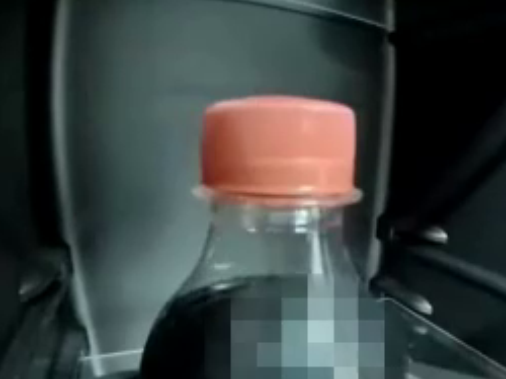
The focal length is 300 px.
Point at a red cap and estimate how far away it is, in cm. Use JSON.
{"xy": [270, 146], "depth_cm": 7.5}
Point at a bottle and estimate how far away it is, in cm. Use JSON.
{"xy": [270, 377], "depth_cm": 7.5}
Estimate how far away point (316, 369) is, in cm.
7.5
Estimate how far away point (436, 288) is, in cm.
25.2
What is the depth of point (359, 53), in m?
0.252
